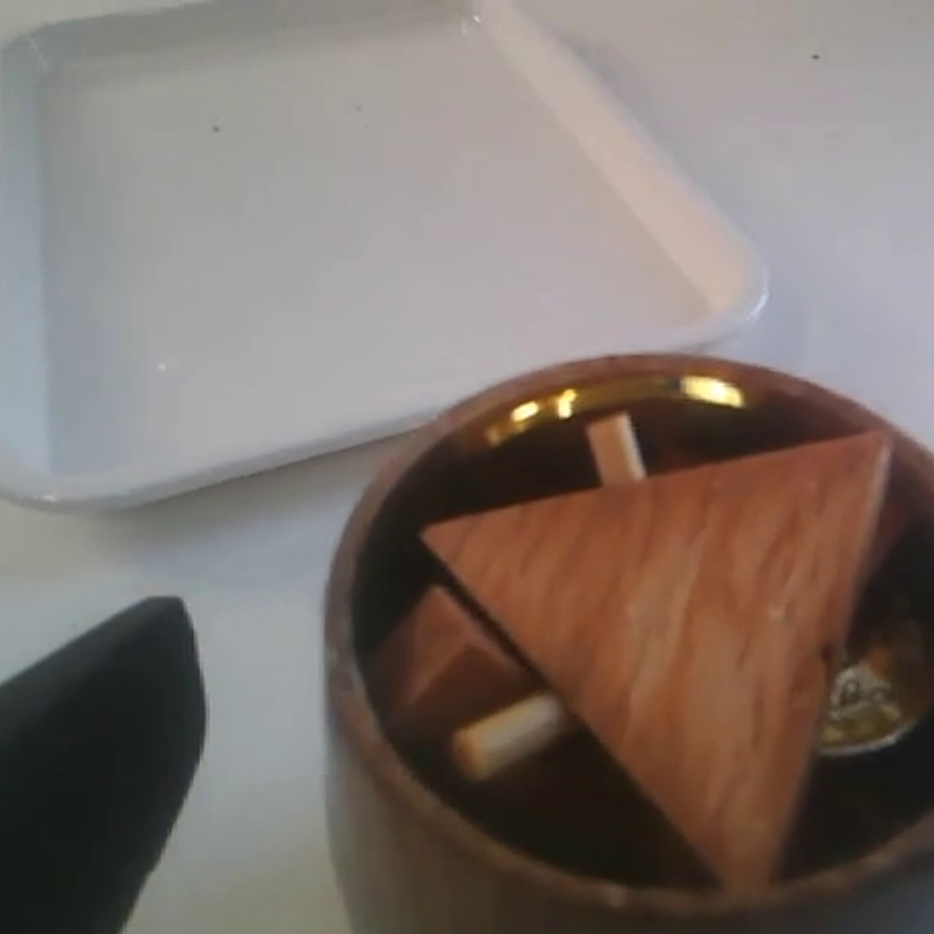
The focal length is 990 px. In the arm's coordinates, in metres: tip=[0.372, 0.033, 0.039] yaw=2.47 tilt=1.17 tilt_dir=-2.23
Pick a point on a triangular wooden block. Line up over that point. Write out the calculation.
Triangular wooden block: at (701, 608)
Spot straight below the gripper: (609, 722)
Gap right in the picture ≈ 0.007 m
Gap up in the picture ≈ -0.009 m (measured parallel to the ground, though from here the point appears above the landing spot)
Picture right, in the arm's axes = (cos(yaw), sin(yaw)) = (cos(2.47), sin(2.47)) = (-0.783, 0.622)
Picture up, in the arm's axes = (-sin(yaw), cos(yaw)) = (-0.622, -0.783)
Move = gap right · picture right + gap up · picture up = 0.007 · (-0.783, 0.622) + (-0.009) · (-0.622, -0.783) = (0.000, 0.011) m
Target = tip + move = (0.372, 0.033) + (0.000, 0.011) = (0.372, 0.044) m
Length of the move = √(0.000² + 0.011²) = 0.011 m
Lined up already (within 0.02 m)? 0.011 < 0.02, so yes
